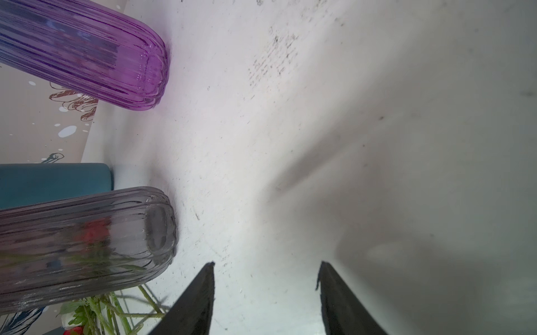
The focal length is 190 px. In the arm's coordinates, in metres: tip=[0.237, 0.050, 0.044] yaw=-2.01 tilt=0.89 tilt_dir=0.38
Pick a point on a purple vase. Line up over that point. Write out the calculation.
Purple vase: at (71, 42)
Going straight down, the gripper lands at: (299, 254)
Error right in the image ≈ -0.205 m
Error up in the image ≈ 0.178 m
Image right, in the arm's axes = (cos(yaw), sin(yaw)) = (cos(-2.01), sin(-2.01)) = (-0.425, -0.905)
Image up, in the arm's axes = (-sin(yaw), cos(yaw)) = (0.905, -0.425)
Move = error right × image right + error up × image up = -0.205 × (-0.425, -0.905) + 0.178 × (0.905, -0.425) = (0.248, 0.110) m
New position = tip + move = (0.237, 0.050) + (0.248, 0.110) = (0.485, 0.160) m
Length of the move = √(0.248² + 0.110²) = 0.271 m
Lined up before the move (within 0.02 m)? 0.271 ≥ 0.02, so no
